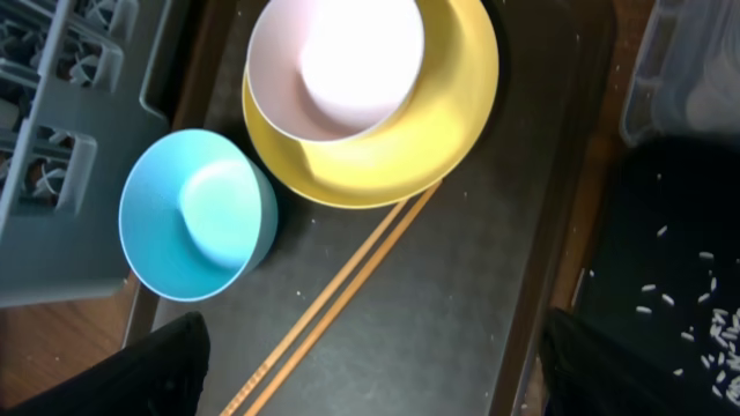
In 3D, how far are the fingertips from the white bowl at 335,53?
24.0cm
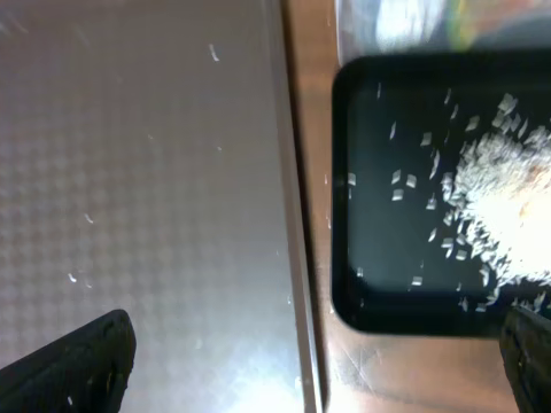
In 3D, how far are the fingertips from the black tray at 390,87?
23.3cm
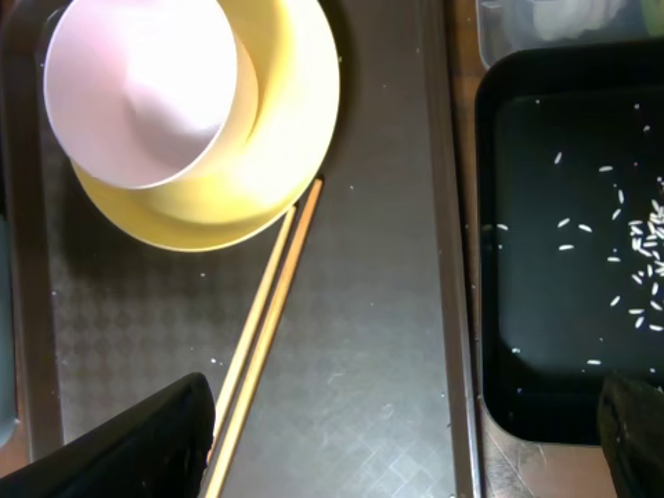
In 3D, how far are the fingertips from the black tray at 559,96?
20.8cm
